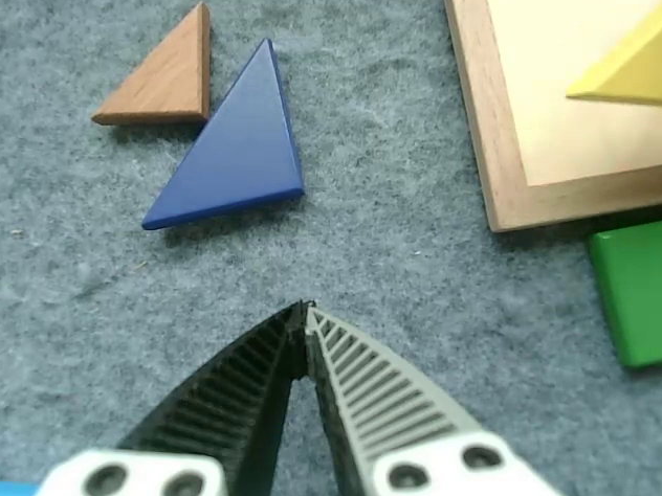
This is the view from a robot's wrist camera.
1. In this picture, how far from the camera is the spot at (317, 470)?
5.3 inches.
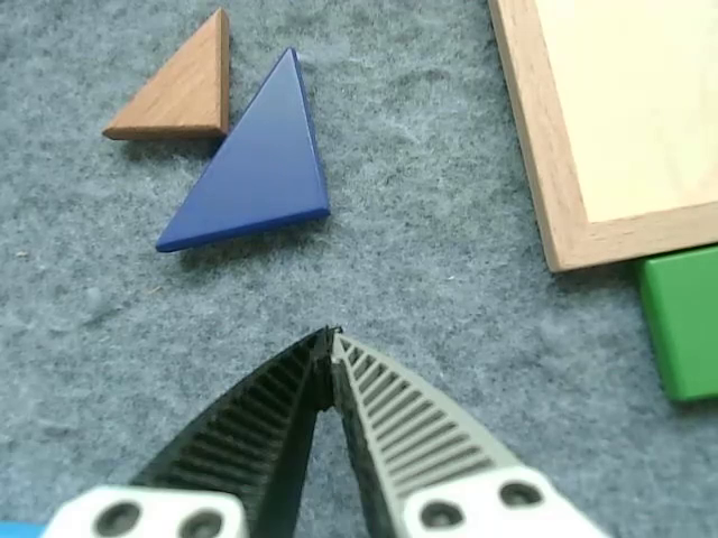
2. In this picture, how far from the camera is the spot at (579, 110)?
5.2 inches.
